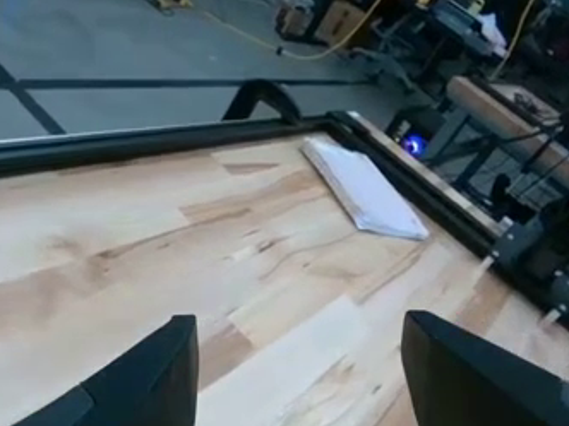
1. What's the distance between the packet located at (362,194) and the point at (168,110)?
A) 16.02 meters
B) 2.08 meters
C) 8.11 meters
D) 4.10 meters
B) 2.08 meters
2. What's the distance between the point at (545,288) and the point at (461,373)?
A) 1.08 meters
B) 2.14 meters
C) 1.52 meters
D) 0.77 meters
D) 0.77 meters
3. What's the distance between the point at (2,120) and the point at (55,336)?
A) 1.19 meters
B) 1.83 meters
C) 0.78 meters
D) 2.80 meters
B) 1.83 meters
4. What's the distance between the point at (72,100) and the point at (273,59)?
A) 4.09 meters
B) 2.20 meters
B) 2.20 meters
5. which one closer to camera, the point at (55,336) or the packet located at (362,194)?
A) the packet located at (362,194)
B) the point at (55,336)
B) the point at (55,336)
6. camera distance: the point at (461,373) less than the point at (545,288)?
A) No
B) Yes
B) Yes
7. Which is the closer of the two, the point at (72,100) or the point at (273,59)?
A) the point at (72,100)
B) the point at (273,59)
A) the point at (72,100)
